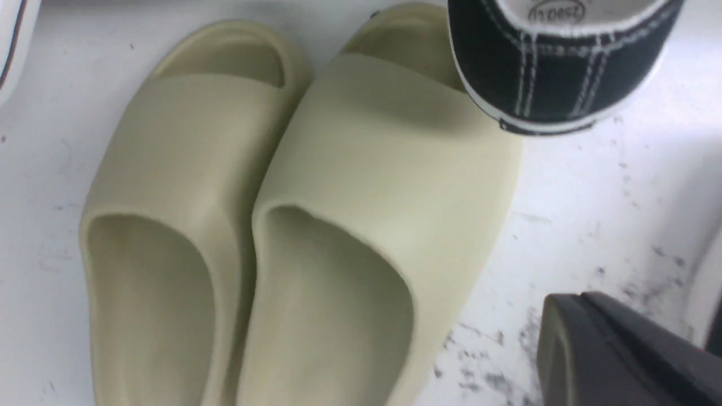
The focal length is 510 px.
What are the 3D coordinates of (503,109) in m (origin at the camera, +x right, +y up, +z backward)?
(0.039, 0.031, -0.151)

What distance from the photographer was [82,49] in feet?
1.218

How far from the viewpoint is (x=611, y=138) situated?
0.795 ft

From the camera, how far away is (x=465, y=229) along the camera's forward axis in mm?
224

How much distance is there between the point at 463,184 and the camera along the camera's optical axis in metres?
0.221

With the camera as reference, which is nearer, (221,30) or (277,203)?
(277,203)

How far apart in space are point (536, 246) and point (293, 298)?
12.6cm

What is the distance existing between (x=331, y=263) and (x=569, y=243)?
118 millimetres

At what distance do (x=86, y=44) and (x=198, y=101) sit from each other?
0.593 feet

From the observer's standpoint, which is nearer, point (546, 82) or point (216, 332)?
point (546, 82)

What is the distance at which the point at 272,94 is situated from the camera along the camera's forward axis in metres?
0.260

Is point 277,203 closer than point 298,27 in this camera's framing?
Yes

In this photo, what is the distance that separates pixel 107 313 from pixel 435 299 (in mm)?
193

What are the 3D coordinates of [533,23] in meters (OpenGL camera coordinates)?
(0.036, 0.042, -0.113)

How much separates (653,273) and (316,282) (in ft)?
0.528

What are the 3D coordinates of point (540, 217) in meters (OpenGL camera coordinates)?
(0.084, -0.003, -0.254)

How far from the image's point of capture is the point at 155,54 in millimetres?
346

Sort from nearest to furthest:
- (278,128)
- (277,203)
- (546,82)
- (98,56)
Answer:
(546,82) → (277,203) → (278,128) → (98,56)

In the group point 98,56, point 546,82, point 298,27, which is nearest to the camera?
point 546,82

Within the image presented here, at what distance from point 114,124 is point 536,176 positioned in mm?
285

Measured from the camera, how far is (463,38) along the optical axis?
0.461 ft

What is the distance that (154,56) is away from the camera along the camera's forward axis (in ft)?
1.136

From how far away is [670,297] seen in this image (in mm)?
234
